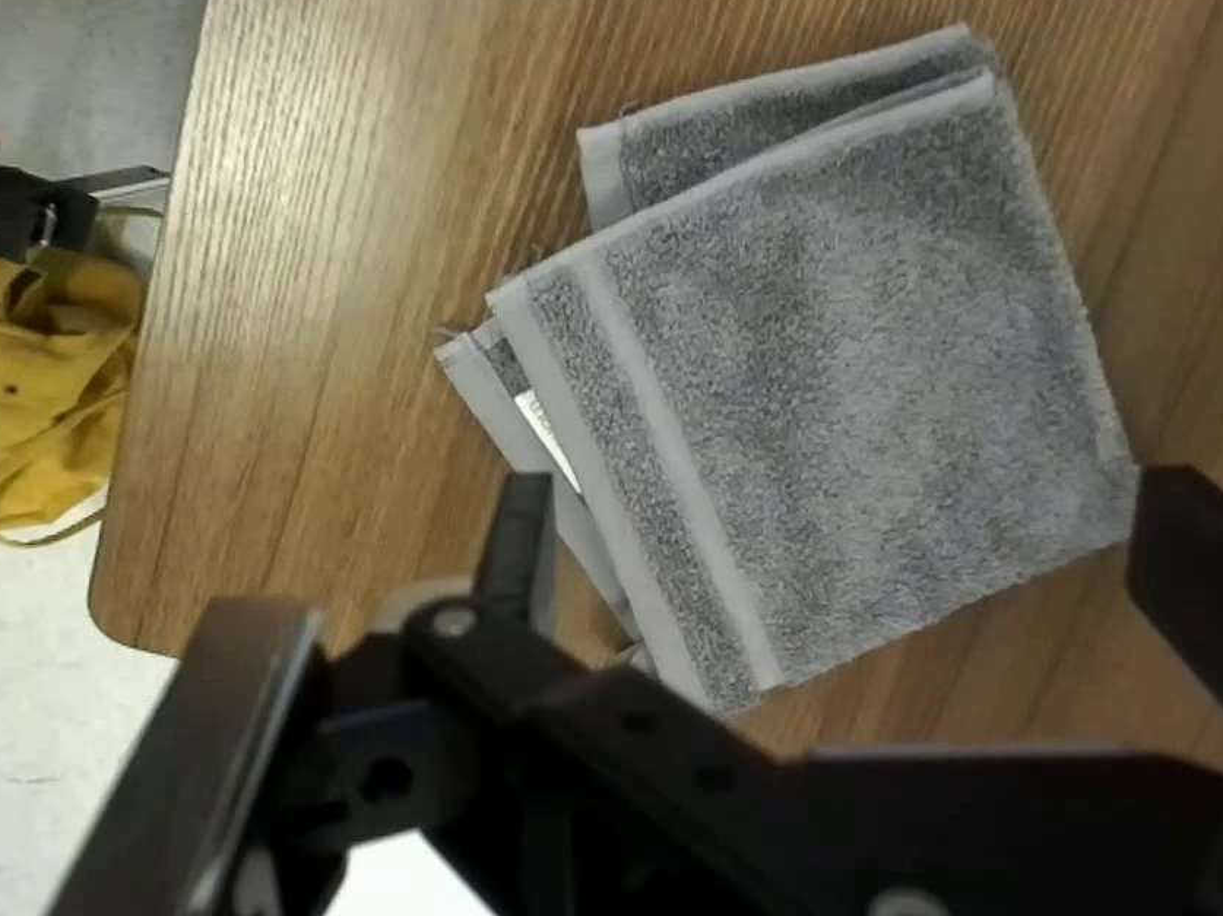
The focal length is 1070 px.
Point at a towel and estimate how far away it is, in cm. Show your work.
Location: (807, 351)
Opposite edges: (570, 461), (1060, 243)
Size in pixels = sqrt((1060 - 570)^2 + (461 - 243)^2) = 536 px
Actual size: about 17.2 cm
Depth = focal length * actual size / size in pixels = 1070 * 17.2 / 536 = 34.3 cm
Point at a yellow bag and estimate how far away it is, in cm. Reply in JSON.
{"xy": [2, 336], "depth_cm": 94.6}
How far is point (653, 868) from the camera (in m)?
0.092
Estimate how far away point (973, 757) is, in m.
0.098
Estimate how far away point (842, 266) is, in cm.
33.5
